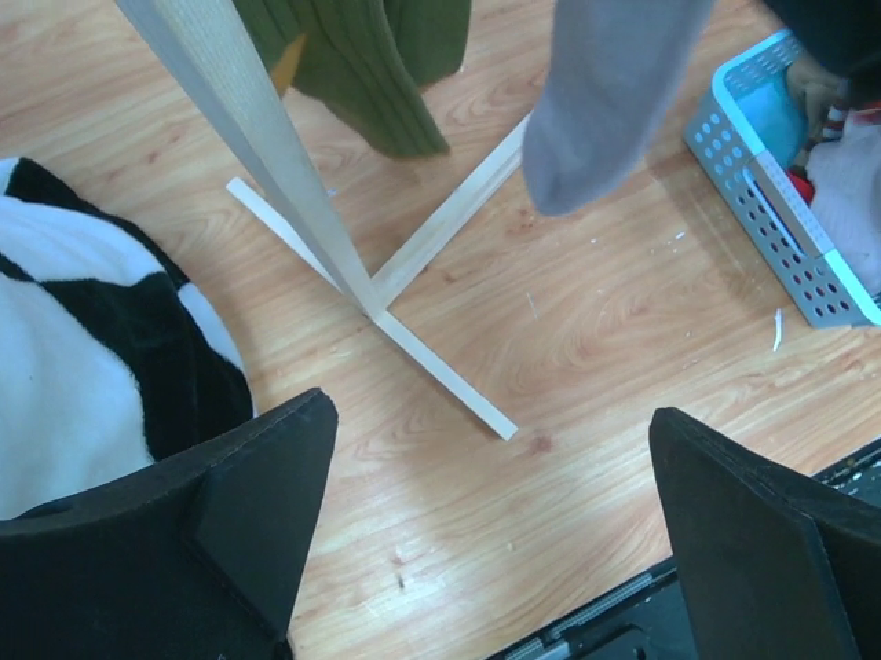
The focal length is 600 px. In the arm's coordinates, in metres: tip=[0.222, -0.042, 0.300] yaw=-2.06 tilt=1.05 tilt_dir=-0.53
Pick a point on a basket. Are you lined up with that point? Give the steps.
Basket: pixel (789, 239)
Where the gripper would land if lowered straight down: (464, 432)
Offset right in the image ≈ 0.228 m
Offset up in the image ≈ 0.138 m
Image right, in the arm's axes = (cos(yaw), sin(yaw)) = (cos(-2.06), sin(-2.06)) = (-0.470, -0.883)
Image up, in the arm's axes = (-sin(yaw), cos(yaw)) = (0.883, -0.470)
Move = offset right · image right + offset up · image up = 0.228 · (-0.470, -0.883) + 0.138 · (0.883, -0.470) = (0.015, -0.266) m
Goal = tip + move = (0.222, -0.042) + (0.015, -0.266) = (0.237, -0.308) m
Distance to move = √(0.015² + (-0.266)²) = 0.266 m
Lined up (within 0.02 m)? 0.266 ≥ 0.02, so no
